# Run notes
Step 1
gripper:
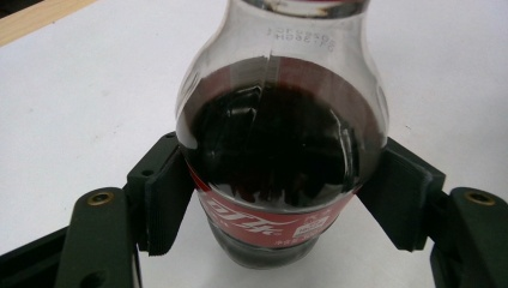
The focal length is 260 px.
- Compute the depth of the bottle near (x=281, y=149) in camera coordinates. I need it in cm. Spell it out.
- Seven centimetres.
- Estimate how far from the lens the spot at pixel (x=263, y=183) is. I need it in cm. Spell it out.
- Seven centimetres.
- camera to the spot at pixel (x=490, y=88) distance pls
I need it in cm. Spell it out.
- Twenty-five centimetres.
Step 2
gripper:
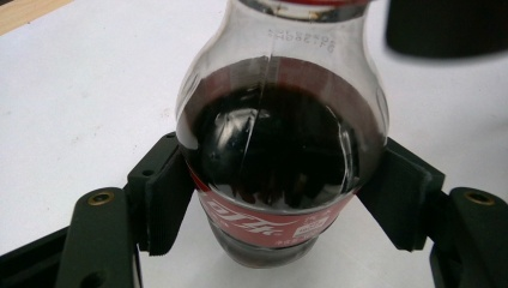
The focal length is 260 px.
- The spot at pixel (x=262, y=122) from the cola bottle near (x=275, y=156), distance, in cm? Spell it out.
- One centimetre.
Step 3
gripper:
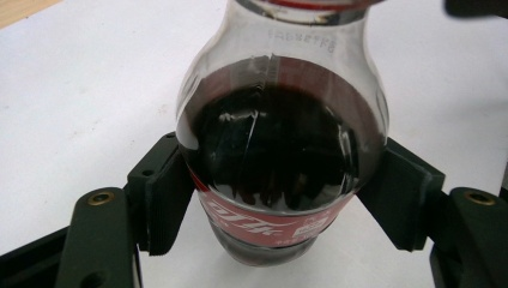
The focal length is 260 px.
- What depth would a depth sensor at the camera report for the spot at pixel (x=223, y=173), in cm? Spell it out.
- Seven centimetres.
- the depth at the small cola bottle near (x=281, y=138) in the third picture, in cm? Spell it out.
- Seven centimetres.
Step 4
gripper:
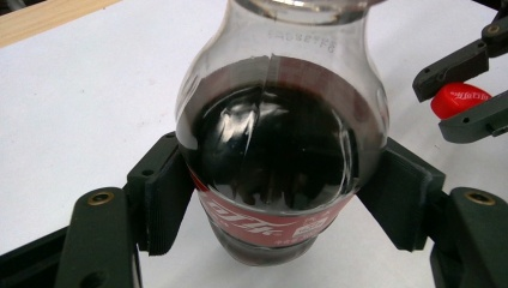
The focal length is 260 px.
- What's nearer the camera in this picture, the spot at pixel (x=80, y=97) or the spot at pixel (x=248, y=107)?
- The spot at pixel (x=248, y=107).
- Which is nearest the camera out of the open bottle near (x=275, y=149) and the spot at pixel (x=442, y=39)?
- The open bottle near (x=275, y=149).
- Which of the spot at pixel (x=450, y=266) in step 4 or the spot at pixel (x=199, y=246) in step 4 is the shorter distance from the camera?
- The spot at pixel (x=450, y=266) in step 4.
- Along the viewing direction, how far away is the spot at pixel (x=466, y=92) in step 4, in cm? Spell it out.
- Fifteen centimetres.
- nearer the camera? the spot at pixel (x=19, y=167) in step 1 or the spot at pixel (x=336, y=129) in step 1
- The spot at pixel (x=336, y=129) in step 1.
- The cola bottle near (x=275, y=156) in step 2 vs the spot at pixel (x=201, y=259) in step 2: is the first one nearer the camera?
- Yes.
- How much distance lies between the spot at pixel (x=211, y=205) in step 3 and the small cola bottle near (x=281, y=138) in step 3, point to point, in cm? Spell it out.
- Four centimetres.
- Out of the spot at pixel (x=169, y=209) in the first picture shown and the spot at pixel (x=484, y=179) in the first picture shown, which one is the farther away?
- The spot at pixel (x=484, y=179) in the first picture shown.
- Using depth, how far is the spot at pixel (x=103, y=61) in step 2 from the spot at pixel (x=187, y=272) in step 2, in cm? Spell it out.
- Twenty-three centimetres.
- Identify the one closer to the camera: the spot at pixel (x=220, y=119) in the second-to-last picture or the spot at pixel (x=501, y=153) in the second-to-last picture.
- The spot at pixel (x=220, y=119) in the second-to-last picture.
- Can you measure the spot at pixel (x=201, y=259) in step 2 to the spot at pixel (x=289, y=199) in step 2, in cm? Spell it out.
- Thirteen centimetres.
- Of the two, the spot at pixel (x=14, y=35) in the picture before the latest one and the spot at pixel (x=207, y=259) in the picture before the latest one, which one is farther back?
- The spot at pixel (x=14, y=35) in the picture before the latest one.
